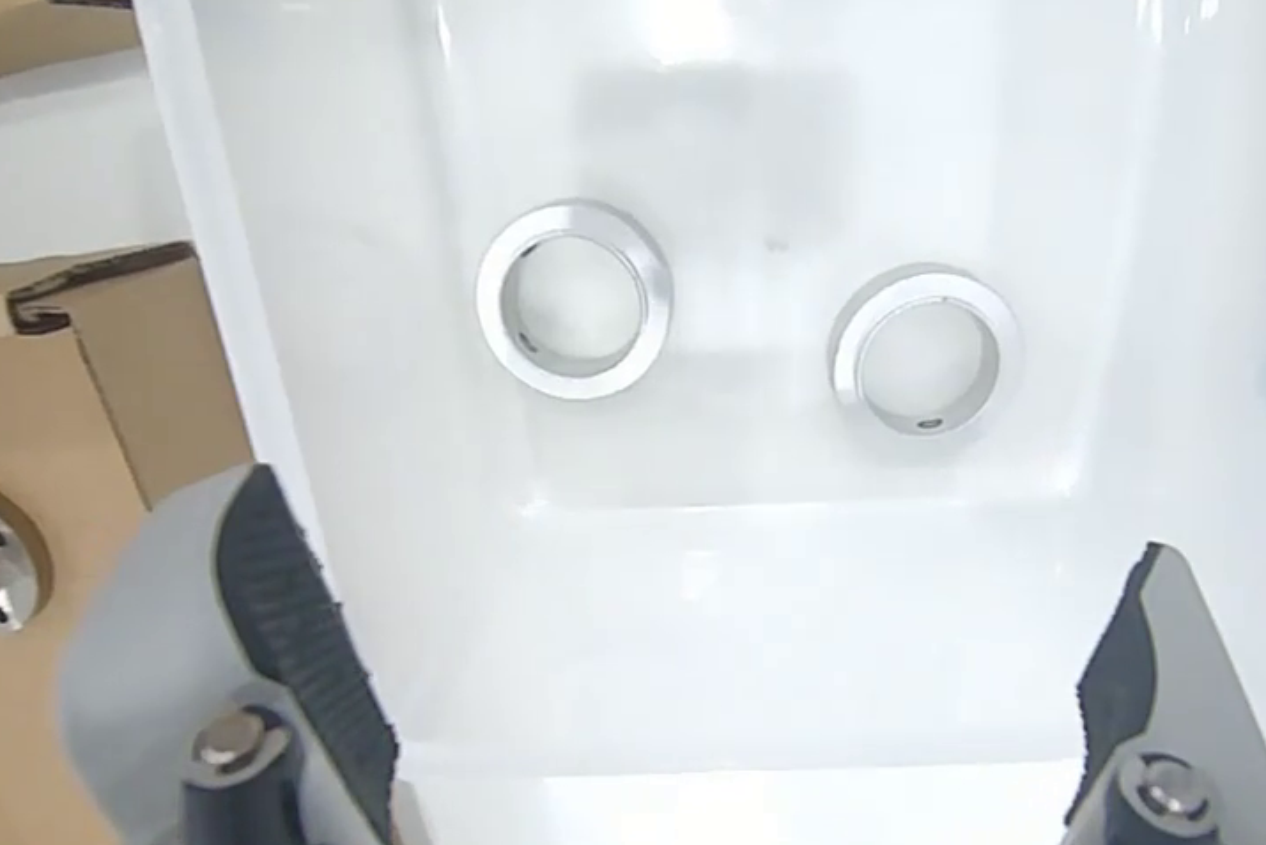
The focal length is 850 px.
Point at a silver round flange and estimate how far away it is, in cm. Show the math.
Location: (613, 231)
Edges: (574, 201), (574, 399)
Size in the image = 399 − 201 = 198 px
Physical size ≈ 4.9 cm
Distance = focal length × physical size / size in the image = 850 × 4.9 / 198 = 21.0 cm
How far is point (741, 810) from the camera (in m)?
0.303
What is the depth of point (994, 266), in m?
0.220
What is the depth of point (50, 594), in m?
0.269
